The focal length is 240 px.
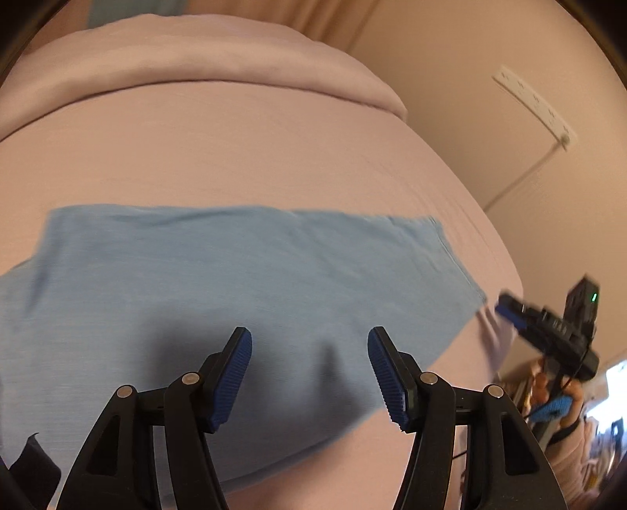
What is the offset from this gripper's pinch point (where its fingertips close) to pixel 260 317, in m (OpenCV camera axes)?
(-0.034, -0.001, 0.022)

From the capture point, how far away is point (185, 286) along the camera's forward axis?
141mm

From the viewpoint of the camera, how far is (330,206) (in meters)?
0.243

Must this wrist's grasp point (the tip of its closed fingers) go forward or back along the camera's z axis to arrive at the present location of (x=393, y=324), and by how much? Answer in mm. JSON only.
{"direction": "forward", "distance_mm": 66}

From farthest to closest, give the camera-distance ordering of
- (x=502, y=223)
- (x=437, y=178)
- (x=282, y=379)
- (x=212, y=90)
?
(x=502, y=223)
(x=437, y=178)
(x=212, y=90)
(x=282, y=379)

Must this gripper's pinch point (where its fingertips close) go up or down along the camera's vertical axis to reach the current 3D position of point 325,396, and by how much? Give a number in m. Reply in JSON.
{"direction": "down", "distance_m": 0.051}

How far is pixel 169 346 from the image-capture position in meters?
0.119

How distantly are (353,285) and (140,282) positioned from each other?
161 millimetres

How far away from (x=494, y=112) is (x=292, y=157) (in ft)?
2.328

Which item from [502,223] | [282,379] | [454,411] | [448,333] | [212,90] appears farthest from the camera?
[502,223]

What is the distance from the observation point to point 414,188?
353mm

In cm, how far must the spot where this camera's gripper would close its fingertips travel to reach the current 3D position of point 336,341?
4.5

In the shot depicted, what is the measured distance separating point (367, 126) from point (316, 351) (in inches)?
17.15

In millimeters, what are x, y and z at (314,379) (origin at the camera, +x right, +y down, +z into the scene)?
(1, 75, 146)

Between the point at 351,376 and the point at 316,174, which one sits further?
the point at 316,174

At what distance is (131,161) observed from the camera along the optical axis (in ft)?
0.559

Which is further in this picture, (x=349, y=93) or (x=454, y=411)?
(x=349, y=93)

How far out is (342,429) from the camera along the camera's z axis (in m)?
0.134

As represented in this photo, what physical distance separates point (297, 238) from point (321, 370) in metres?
0.106

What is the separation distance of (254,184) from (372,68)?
94.1 cm

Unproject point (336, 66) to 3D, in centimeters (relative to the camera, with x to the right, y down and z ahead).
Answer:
(5.2, -42.8, 39.2)

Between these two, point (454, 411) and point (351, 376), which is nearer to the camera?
point (454, 411)

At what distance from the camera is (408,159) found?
41.2 centimetres

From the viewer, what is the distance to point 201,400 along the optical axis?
65 mm

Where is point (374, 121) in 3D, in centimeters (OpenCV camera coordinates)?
(13.6, -31.6, 45.4)

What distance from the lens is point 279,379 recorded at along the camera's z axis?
0.451ft

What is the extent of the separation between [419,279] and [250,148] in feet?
0.774
